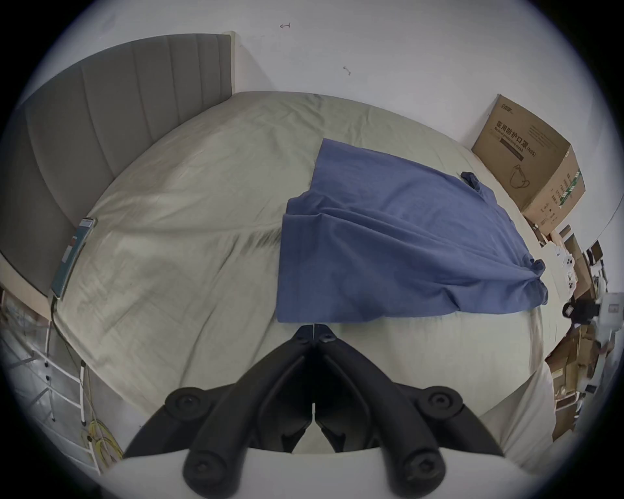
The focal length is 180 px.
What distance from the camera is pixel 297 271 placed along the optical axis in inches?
7.25

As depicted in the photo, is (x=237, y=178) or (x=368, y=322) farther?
(x=237, y=178)

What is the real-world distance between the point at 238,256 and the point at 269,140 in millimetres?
287

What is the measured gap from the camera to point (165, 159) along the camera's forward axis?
287 millimetres

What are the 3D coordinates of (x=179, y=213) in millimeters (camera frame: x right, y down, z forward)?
(-184, -52, 211)

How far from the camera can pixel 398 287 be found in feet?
0.631

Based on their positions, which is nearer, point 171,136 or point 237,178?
point 237,178

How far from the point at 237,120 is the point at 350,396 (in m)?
0.603

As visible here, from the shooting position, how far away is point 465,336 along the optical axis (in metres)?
0.164

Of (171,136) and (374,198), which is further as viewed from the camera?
(171,136)

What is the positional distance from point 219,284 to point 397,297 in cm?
18.8

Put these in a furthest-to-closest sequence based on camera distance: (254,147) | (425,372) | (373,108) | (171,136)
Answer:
(373,108), (171,136), (254,147), (425,372)

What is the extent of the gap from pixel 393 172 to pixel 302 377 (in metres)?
0.374

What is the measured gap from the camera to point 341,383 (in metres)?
0.065

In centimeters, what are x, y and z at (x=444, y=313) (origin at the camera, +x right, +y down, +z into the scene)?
(16.3, 7.7, 18.2)

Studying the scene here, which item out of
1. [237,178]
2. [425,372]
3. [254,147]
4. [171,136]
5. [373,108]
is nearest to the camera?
[425,372]

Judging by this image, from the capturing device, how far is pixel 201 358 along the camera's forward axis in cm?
12.5

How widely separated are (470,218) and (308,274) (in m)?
0.382

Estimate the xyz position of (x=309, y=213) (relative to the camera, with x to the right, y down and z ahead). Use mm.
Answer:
(-4, -45, 228)

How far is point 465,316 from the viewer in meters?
0.182

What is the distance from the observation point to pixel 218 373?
12.1cm

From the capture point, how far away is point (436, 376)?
13.5 cm

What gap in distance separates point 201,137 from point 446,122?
123.9 centimetres
